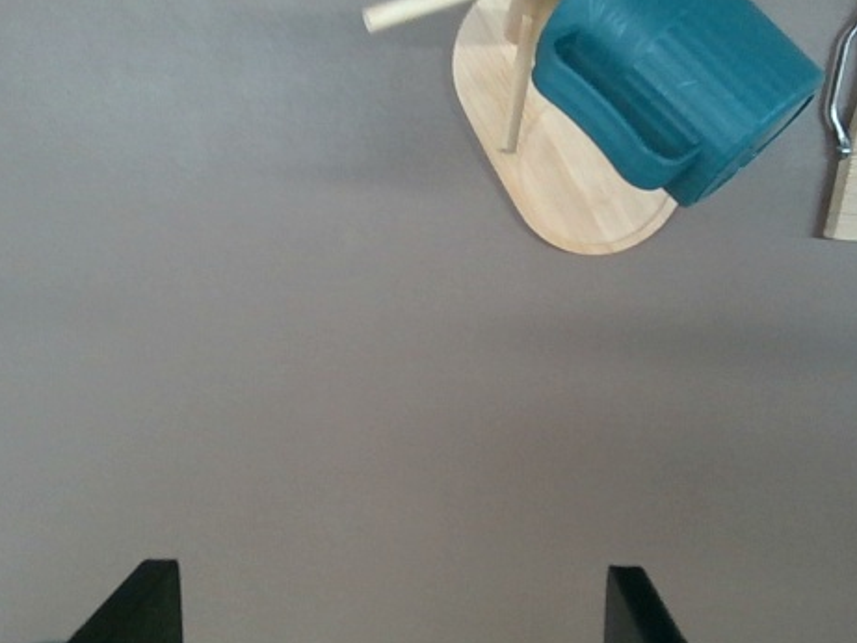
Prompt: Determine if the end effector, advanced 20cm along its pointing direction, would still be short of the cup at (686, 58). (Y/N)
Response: N

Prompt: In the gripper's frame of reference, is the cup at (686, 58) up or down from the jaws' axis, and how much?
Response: 16.0cm up

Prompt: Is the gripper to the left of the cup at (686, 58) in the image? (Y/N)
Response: Y

